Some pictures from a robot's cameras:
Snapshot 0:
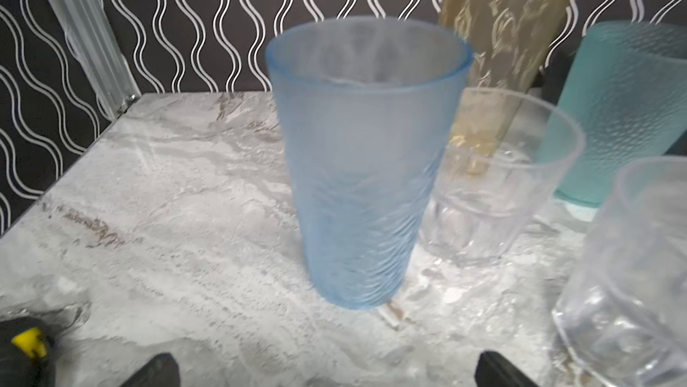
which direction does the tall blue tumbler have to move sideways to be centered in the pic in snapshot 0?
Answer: left
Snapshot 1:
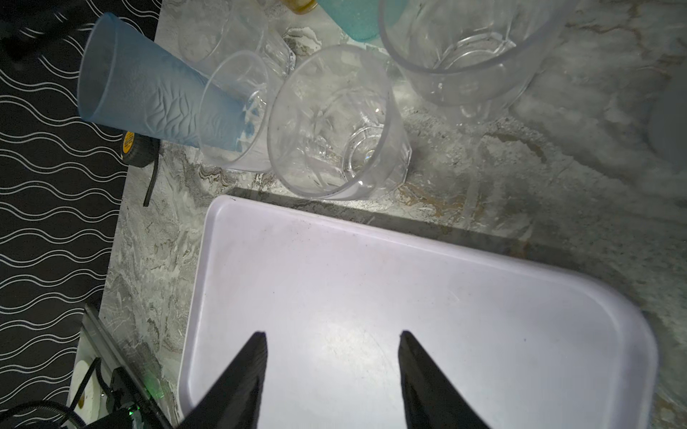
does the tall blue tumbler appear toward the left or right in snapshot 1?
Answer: left
